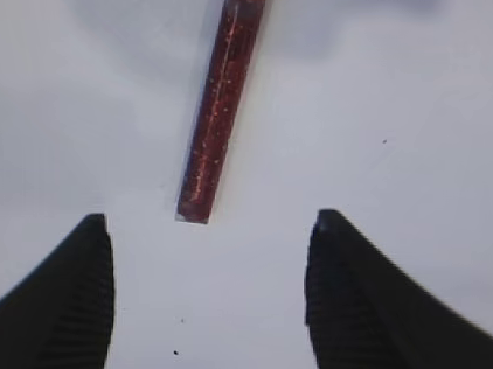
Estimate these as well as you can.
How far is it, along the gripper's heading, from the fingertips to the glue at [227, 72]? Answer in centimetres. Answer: 9.5 cm
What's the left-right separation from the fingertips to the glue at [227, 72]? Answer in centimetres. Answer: right: 0.9 cm
